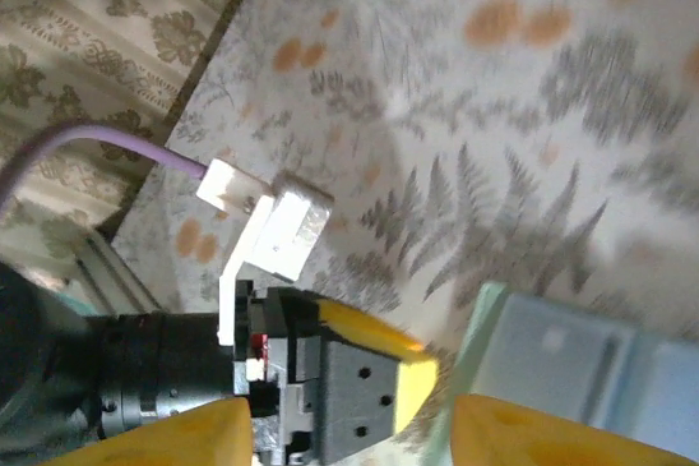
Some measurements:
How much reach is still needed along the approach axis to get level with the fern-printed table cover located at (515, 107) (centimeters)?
23.6
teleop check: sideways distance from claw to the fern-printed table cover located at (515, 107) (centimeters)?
right: 10.5
